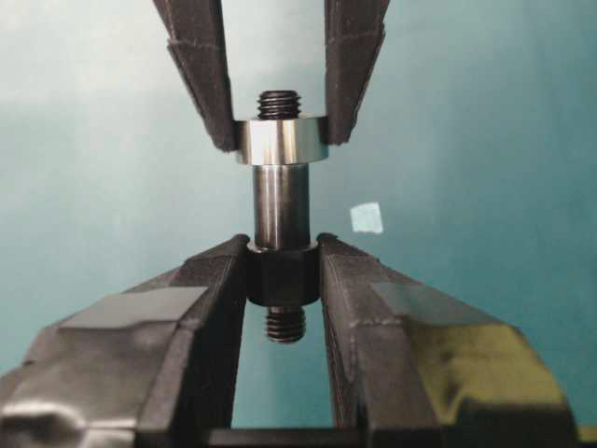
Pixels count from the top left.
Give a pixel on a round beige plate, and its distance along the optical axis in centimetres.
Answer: I can't spot any round beige plate.
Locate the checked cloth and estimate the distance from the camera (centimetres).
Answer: I don't see a checked cloth.
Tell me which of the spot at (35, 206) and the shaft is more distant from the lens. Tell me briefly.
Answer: The more distant is the spot at (35, 206).
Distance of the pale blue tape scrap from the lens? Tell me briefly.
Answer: Looks like 23.6 cm.
